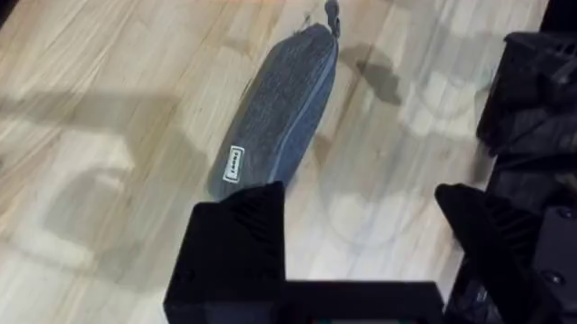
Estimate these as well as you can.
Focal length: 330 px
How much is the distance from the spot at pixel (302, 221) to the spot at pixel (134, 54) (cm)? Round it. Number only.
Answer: 27
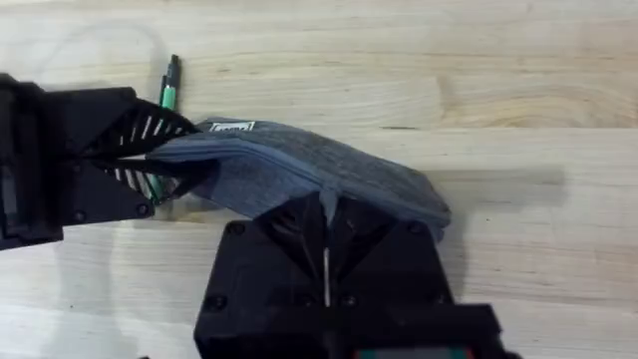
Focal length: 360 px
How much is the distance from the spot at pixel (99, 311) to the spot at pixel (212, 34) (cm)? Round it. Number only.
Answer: 29
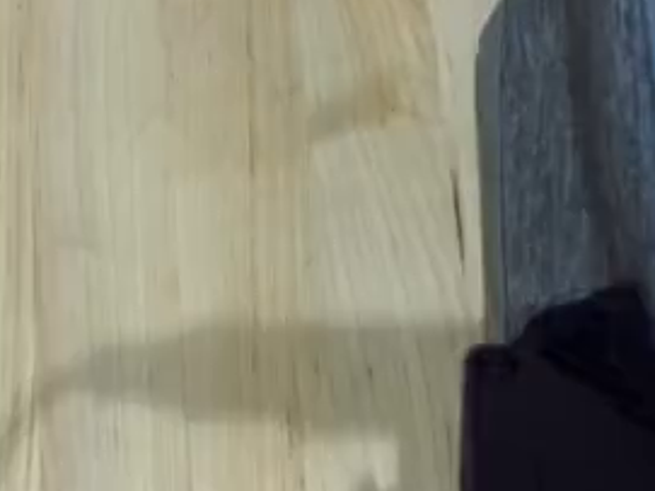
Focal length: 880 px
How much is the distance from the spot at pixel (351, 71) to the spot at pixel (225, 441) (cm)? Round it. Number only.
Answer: 13
